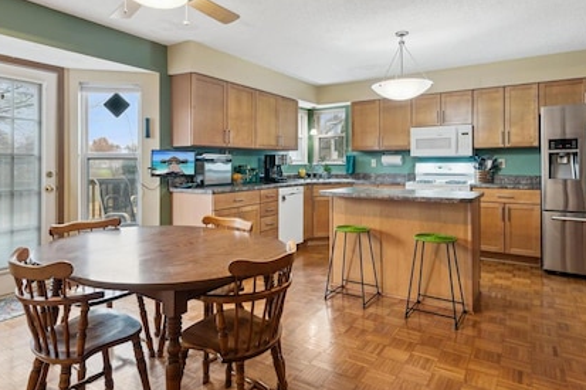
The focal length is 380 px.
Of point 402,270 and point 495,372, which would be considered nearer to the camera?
point 495,372

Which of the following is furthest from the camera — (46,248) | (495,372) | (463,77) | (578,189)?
(463,77)

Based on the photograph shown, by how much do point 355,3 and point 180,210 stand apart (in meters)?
2.66

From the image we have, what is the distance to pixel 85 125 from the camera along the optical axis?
12.0 ft

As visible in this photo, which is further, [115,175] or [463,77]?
[463,77]

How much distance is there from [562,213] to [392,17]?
9.01 ft

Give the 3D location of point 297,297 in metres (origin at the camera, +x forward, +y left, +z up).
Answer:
(3.49, -0.03, -0.87)

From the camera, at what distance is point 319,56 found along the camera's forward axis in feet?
14.3

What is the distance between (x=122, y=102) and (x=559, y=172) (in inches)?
183

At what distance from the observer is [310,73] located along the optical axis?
5.20m

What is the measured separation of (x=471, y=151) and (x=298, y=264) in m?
2.63

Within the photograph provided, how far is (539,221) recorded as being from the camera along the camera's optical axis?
4451 mm

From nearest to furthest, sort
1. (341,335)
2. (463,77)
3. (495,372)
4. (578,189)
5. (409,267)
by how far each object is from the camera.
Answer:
(495,372), (341,335), (409,267), (578,189), (463,77)

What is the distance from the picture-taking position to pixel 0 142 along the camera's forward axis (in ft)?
10.4

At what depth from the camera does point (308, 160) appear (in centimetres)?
665

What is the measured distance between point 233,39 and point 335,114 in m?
2.99

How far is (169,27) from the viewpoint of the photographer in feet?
11.0

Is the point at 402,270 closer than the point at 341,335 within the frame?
No

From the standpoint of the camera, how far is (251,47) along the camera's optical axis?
158 inches

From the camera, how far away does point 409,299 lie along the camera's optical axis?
3.34 m

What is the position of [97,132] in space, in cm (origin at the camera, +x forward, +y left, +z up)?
(373, 198, 64)

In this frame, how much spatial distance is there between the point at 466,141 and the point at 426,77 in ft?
3.32

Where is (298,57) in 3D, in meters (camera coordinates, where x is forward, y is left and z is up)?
(4.41, -0.06, 1.65)
